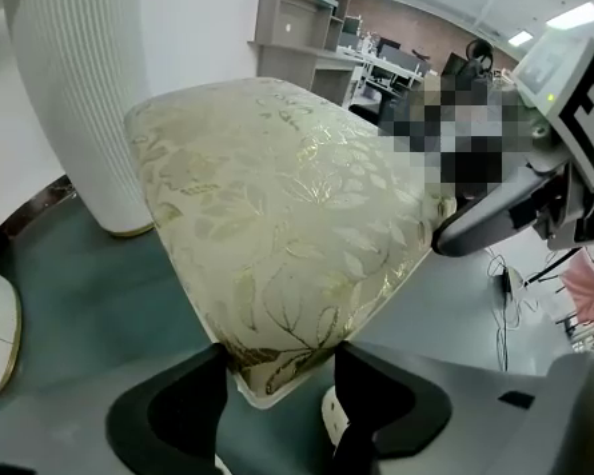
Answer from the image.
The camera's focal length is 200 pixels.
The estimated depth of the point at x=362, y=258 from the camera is 10.9 cm.
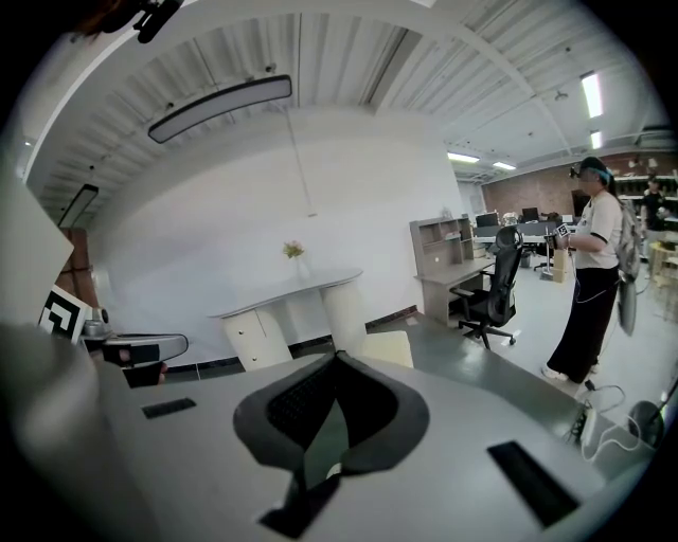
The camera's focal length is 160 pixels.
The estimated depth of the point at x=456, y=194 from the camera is 165.3 cm.
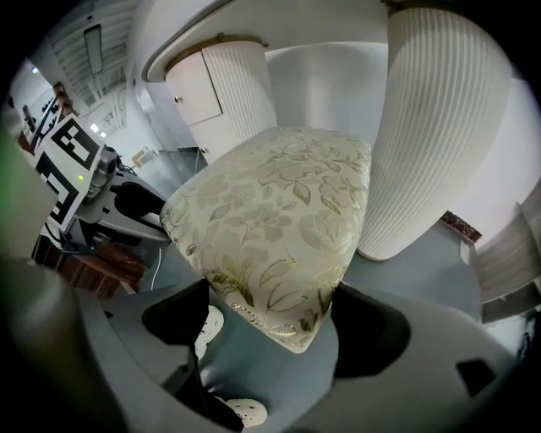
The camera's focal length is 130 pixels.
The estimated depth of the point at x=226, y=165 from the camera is 17.3 cm.
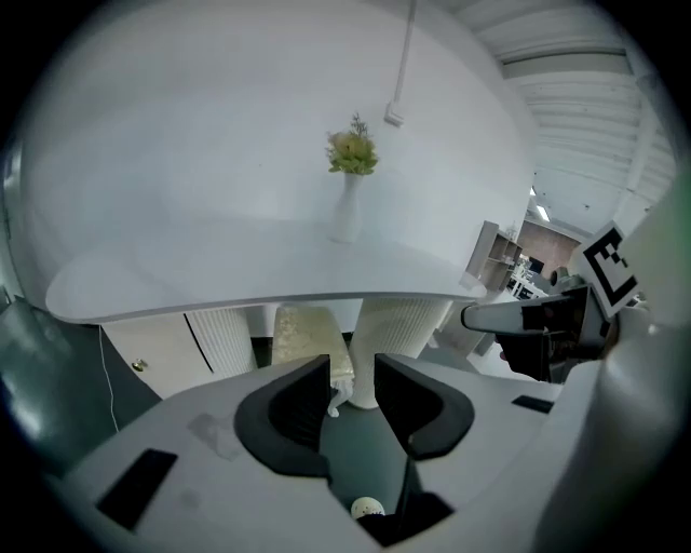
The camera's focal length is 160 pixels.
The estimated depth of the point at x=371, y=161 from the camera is 38.4 cm.
